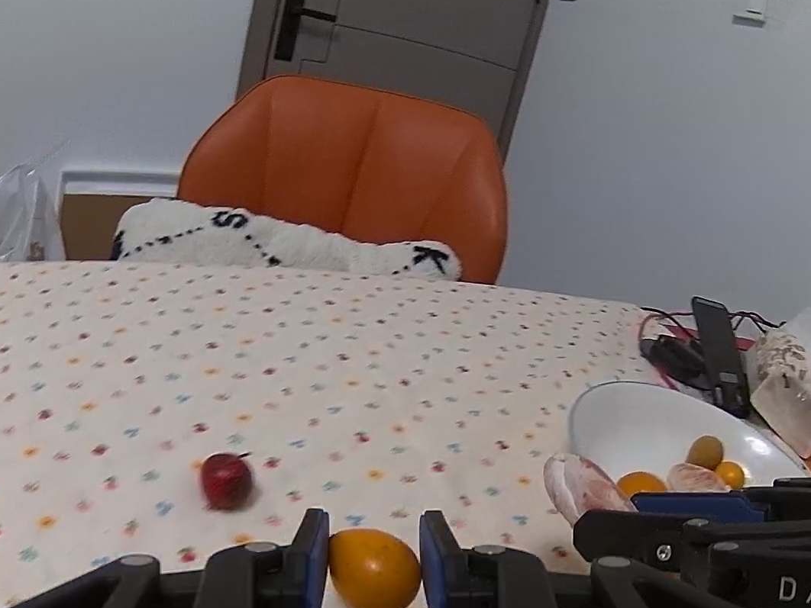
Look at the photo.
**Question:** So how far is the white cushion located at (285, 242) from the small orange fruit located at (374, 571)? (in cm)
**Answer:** Around 65.1 centimeters

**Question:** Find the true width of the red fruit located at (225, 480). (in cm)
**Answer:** Around 2.5 centimeters

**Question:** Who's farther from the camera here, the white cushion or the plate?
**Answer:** The white cushion

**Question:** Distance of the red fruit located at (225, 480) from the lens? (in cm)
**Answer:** Around 24.4 centimeters

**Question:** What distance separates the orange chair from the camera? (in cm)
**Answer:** Around 81.6 centimeters

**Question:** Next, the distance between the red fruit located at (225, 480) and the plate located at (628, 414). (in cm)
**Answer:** Around 25.8 centimeters

